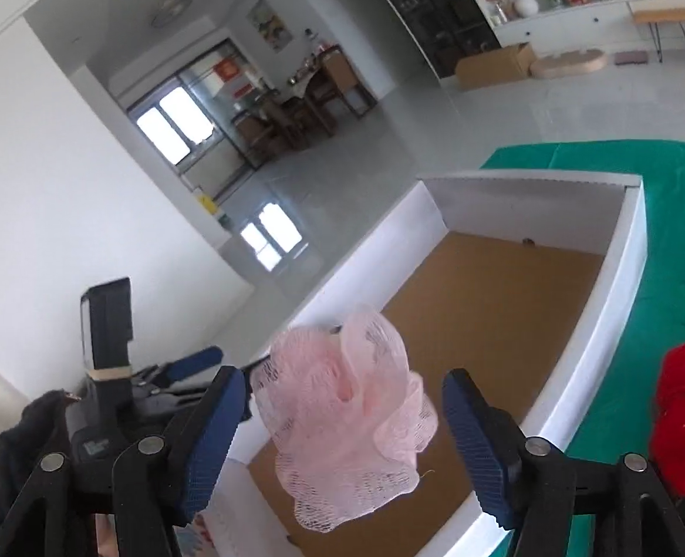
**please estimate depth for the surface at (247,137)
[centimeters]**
It's 496.9 centimeters away.

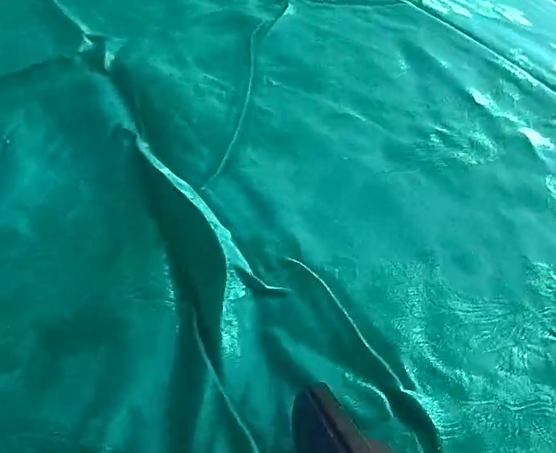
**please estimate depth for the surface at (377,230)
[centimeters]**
It's 19.7 centimeters away.

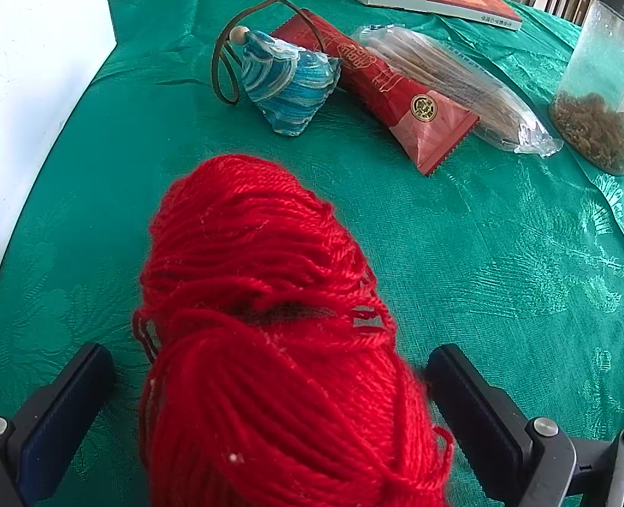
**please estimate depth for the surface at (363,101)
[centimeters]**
It's 17.7 centimeters away.

